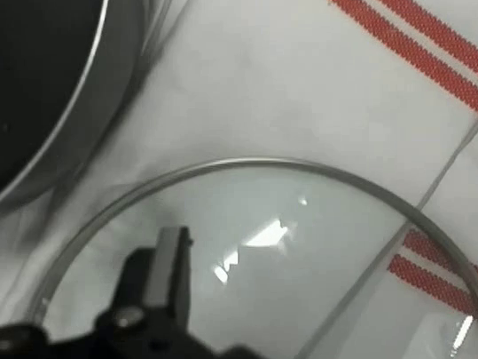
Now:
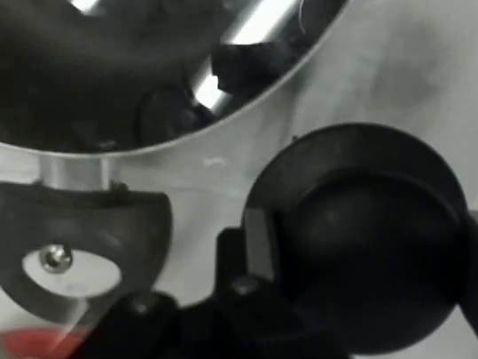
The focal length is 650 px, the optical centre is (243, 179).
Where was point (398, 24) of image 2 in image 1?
[151, 202]
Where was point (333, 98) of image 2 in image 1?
[77, 258]
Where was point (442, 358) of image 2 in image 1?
out of view
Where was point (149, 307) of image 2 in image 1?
on the gripper
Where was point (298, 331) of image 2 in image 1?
on the gripper
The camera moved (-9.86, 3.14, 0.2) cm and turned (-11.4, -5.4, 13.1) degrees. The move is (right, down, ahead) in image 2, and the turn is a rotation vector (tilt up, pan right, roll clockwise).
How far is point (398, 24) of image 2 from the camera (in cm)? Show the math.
Match in image 1: (151, 202)
Lens distortion: small
With the camera's turn undone = (151, 202) rotated by (11.4, 5.4, -13.1) degrees = (205, 87)
Disparity in x = 205 − 398 = -193 px
Pixels from centre = 205 − 243 = -38 px
Depth = (focal length × move right − pixels from centre × move ahead) ÷ disparity = (650 × (-9.86) − (-38) × 0.2) ÷ (-193) = (-6409 − (-7.6)) ÷ (-193) = -6401.4 ÷ (-193) = 33.2 cm
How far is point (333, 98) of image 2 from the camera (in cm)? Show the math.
Match in image 1: (77, 258)
Lens distortion: small
With the camera's turn undone = (77, 258) rotated by (11.4, 5.4, -13.1) degrees = (149, 157)
Disparity in x = 149 − 333 = -184 px
Pixels from centre = 149 − 243 = -94 px
Depth = (focal length × move right − pixels from centre × move ahead) ÷ disparity = (650 × (-9.86) − (-94) × 0.2) ÷ (-184) = (-6409 − (-18.8)) ÷ (-184) = -6390.2 ÷ (-184) = 34.7 cm
